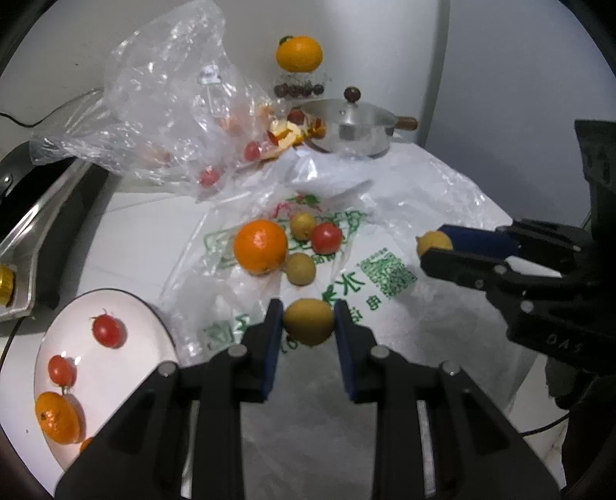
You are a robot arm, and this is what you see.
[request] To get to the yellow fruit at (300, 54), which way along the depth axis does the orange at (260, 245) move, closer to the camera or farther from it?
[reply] Farther.
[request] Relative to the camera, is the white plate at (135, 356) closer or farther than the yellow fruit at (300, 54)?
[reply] Closer.
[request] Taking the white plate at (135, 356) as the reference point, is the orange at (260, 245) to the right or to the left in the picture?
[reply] Right.
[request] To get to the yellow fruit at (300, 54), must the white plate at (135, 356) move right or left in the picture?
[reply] Right.
